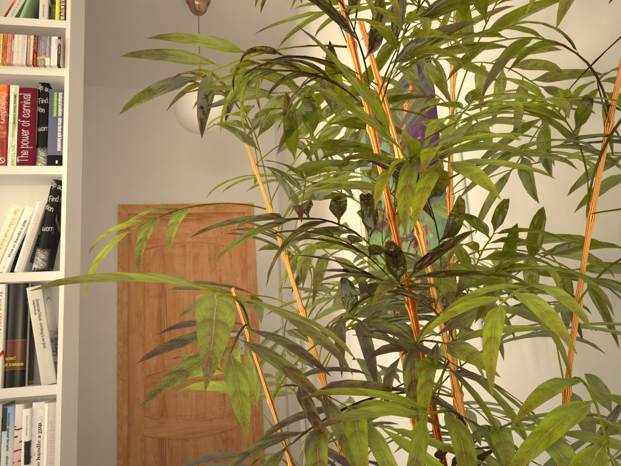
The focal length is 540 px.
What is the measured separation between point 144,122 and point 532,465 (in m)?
3.47

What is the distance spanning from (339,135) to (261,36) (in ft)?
4.42

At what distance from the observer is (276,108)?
695 mm

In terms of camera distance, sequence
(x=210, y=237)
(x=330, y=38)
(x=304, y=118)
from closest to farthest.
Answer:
(x=304, y=118)
(x=330, y=38)
(x=210, y=237)

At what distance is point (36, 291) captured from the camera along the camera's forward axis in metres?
1.73

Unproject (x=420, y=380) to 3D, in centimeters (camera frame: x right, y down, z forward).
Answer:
(9, 13, 45)

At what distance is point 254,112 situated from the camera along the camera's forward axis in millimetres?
4045

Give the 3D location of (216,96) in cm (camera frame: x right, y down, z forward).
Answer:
(-47, -67, 271)

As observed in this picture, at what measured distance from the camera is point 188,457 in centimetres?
349

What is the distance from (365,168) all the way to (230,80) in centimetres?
122

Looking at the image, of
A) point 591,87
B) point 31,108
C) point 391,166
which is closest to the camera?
point 391,166

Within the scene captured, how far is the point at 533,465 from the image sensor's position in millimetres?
1035

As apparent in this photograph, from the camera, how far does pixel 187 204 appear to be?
379cm

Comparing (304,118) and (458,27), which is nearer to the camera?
(458,27)

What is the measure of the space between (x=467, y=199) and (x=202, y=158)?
290cm

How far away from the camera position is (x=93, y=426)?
340 centimetres

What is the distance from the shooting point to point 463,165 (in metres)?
0.46

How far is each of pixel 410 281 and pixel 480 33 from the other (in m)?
0.27

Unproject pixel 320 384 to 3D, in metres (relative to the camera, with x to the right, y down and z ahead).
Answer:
(0.05, 0.84, 2.91)

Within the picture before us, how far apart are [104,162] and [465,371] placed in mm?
3657

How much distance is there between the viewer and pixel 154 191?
12.4ft

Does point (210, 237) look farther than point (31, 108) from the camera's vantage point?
Yes

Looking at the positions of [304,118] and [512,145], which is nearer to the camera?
[304,118]
